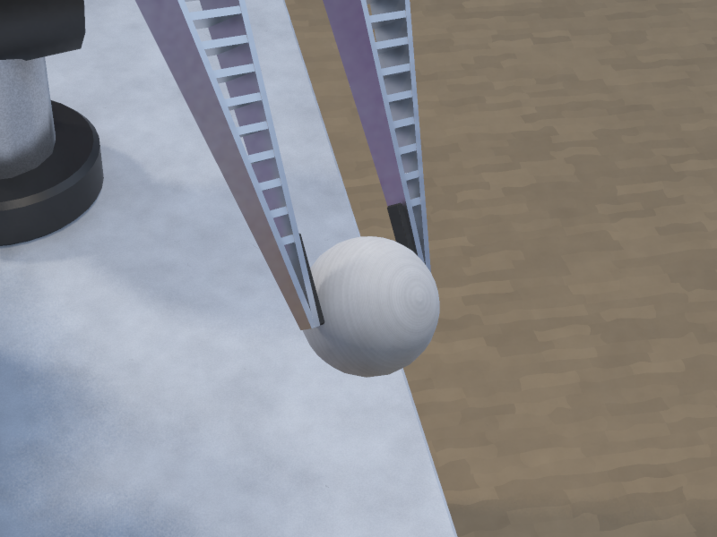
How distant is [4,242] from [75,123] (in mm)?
110

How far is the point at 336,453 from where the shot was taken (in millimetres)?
809

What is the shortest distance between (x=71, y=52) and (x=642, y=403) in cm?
121.7

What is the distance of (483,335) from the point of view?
7.325 feet

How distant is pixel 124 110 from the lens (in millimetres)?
1088

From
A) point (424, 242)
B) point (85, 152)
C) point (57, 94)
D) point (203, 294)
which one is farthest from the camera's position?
point (57, 94)

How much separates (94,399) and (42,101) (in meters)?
0.223

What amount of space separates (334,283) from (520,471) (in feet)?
5.332

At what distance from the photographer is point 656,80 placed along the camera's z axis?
9.333ft

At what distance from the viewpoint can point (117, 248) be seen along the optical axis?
0.954m

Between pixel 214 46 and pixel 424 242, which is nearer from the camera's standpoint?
pixel 214 46

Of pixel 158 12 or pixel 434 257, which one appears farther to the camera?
pixel 434 257

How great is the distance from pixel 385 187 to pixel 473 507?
5.065 feet

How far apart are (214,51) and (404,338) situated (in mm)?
99

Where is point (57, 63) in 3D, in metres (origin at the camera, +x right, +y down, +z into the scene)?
(-0.237, -0.162, 1.141)

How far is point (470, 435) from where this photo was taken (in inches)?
81.10

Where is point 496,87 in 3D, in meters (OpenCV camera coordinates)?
(0.270, -0.354, 2.816)

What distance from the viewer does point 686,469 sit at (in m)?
2.014

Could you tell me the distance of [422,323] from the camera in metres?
0.425

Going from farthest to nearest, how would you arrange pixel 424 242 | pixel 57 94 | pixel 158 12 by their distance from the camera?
pixel 57 94
pixel 424 242
pixel 158 12

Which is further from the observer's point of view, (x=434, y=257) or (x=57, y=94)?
(x=434, y=257)

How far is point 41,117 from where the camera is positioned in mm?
954

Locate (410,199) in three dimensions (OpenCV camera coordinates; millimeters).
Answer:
(17, -22, 458)
